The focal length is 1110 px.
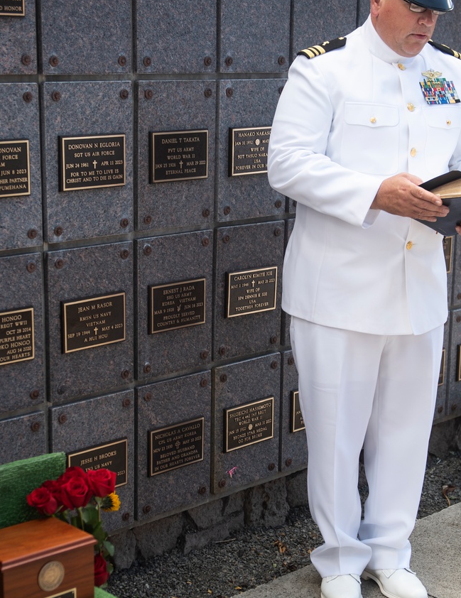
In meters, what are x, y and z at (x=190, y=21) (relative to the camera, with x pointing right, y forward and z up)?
(-0.12, 3.39, 0.84)

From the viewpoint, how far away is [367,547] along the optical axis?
340cm

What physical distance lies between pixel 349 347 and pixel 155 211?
0.73m

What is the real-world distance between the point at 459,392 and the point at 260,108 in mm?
1720

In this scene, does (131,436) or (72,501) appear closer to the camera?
(72,501)

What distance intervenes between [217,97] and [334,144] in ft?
1.73

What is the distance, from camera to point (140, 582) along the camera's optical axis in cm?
354

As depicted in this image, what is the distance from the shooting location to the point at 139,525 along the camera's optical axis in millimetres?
3556

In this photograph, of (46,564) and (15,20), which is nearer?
(46,564)

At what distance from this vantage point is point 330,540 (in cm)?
335

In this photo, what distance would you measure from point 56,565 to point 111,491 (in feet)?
1.02

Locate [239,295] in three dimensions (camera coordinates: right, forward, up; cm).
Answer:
(3, 370, 1)

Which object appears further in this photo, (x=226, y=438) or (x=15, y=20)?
(x=226, y=438)

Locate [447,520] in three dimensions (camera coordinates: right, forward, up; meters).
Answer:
(0.80, 4.07, -0.82)

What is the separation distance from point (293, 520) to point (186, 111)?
5.25 feet

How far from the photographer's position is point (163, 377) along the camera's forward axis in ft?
11.6

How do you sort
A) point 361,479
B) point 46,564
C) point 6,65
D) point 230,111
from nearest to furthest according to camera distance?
point 46,564, point 6,65, point 230,111, point 361,479

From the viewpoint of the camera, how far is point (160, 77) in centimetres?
335

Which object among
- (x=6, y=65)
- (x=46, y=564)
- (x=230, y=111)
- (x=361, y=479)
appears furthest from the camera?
(x=361, y=479)

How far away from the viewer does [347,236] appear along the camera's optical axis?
3.19 meters

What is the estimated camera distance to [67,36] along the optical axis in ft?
10.1

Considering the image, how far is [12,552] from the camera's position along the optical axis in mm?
2460

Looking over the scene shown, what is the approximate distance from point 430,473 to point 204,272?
159cm
